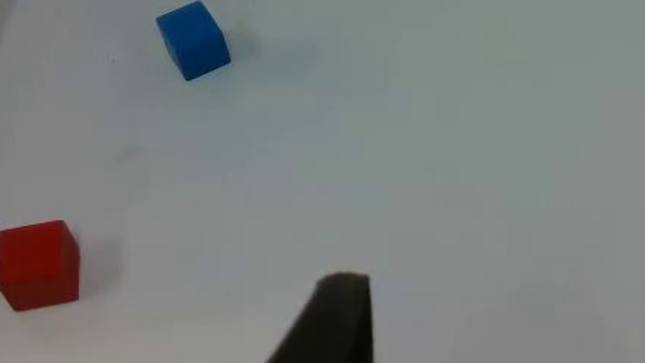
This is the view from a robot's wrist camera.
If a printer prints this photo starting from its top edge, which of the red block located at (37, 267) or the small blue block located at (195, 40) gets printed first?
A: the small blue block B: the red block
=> A
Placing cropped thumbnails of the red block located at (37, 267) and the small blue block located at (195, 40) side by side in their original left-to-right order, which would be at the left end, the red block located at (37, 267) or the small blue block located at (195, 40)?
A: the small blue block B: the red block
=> B
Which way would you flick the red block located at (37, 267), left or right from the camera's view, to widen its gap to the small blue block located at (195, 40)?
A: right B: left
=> B
